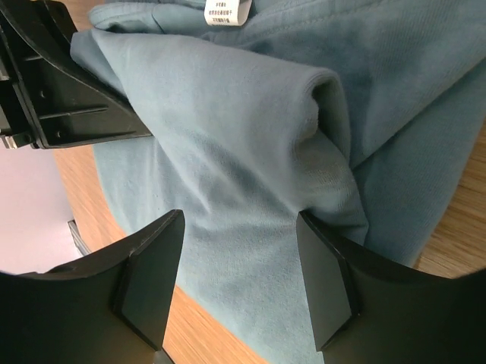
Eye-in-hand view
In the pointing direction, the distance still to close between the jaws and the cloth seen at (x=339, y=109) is 7 mm.
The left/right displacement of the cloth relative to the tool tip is 37 mm right.
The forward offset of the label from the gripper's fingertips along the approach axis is 59 mm.
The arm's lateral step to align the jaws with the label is 8 mm left.
